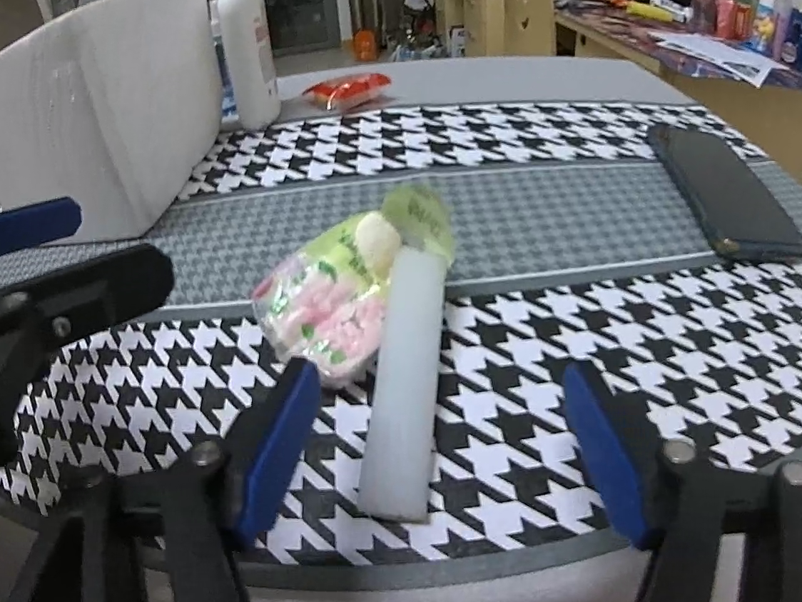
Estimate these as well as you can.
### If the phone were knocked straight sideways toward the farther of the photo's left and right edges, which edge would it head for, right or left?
Left

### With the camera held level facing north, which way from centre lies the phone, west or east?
East

